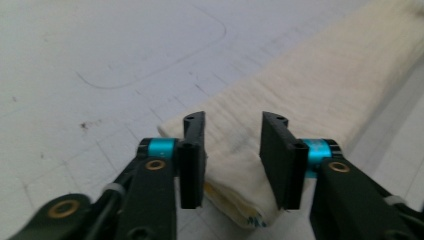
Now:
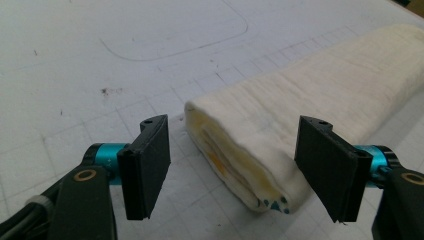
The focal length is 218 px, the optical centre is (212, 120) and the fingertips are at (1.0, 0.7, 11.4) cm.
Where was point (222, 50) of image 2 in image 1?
[201, 59]
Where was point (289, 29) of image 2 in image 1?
[270, 23]
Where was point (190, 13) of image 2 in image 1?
[165, 27]
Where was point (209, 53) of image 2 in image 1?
[187, 65]
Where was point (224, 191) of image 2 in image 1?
[213, 211]
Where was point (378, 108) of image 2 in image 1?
[366, 97]
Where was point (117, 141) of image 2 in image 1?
[99, 175]
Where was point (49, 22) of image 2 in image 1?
[26, 65]
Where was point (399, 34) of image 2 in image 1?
[389, 9]
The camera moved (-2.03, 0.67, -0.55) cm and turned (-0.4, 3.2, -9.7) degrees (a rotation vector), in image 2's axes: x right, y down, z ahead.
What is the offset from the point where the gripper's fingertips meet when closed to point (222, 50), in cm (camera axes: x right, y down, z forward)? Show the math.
Match in image 1: (201, 59)
Lens distortion: small
With the camera's turn undone = (201, 59) rotated by (0.4, -3.2, 9.7) degrees = (199, 55)
Disparity in x = 199 - 222 = -23 px
Pixels from centre = 199 - 212 = -13 px
Depth = (focal length * move right - pixels from centre * move ahead) / disparity = (218 * (-2.03) - (-13) * (-0.55)) / (-23) = (-442.54 - 7.15) / (-23) = -449.69 / (-23) = 19.6 cm
Right of the camera = (x - centre x) * depth / focal length = (222 - 212) * 19.6 / 218 = 0.9 cm
Down from the camera = (y - centre y) * depth / focal length = (50 - 120) * 19.6 / 218 = -6.3 cm
Offset = (right, down, depth) - fingertips = (0.9, -6.3, 19.6) - (1.0, 0.7, 11.4) = (-0.1, -7.0, 8.2) cm
Between the fingers? no
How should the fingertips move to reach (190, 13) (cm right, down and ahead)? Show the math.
Match in image 1: (165, 27)
Lens distortion: small
With the camera's turn undone = (165, 27) rotated by (0.4, -3.2, 9.7) degrees = (169, 16)
Disparity in x = 169 - 190 = -21 px
Pixels from centre = 169 - 212 = -43 px
Depth = (focal length * move right - pixels from centre * move ahead) / disparity = (218 * (-2.03) - (-43) * (-0.55)) / (-21) = (-442.54 - 23.65) / (-21) = -466.19 / (-21) = 22.2 cm
Right of the camera = (x - centre x) * depth / focal length = (190 - 212) * 22.2 / 218 = -2.2 cm
Down from the camera = (y - centre y) * depth / focal length = (13 - 120) * 22.2 / 218 = -10.9 cm
Offset = (right, down, depth) - fingertips = (-2.2, -10.9, 22.2) - (1.0, 0.7, 11.4) = (-3.2, -11.6, 10.8) cm
Between the fingers? no
